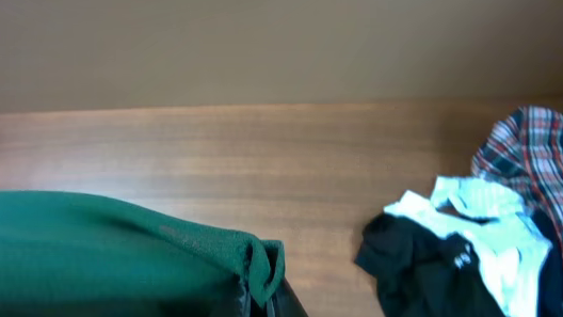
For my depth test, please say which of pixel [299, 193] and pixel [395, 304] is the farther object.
The more distant is pixel [299, 193].
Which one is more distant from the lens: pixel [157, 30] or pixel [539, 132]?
It would be pixel [157, 30].
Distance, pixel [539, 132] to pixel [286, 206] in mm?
Close to 401 mm.
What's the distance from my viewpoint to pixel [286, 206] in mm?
It's 624 mm away.
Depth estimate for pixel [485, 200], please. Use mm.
It's roughly 527 mm from the lens.
